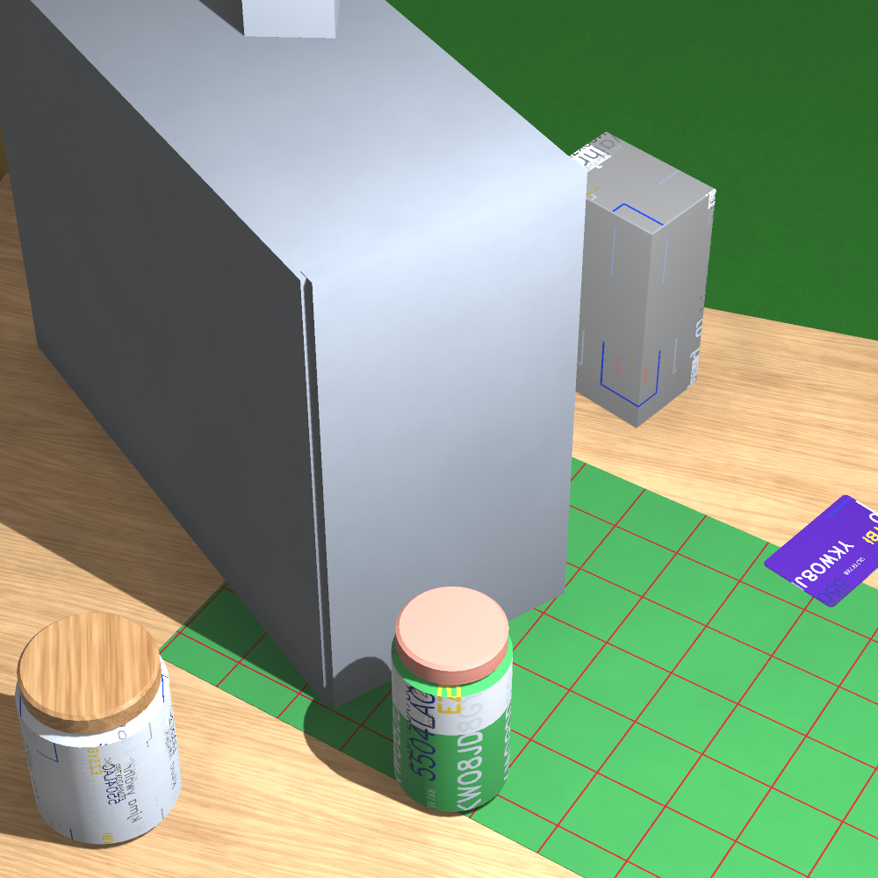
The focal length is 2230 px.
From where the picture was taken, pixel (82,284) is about one hundred forty centimetres away.
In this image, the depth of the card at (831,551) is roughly one hundred forty centimetres.
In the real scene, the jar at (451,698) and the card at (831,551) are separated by thirty-three centimetres, point to point.
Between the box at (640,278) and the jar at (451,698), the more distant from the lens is the box.
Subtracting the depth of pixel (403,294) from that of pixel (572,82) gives one hundred seventy-seven centimetres.
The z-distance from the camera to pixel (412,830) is one hundred twenty-five centimetres.
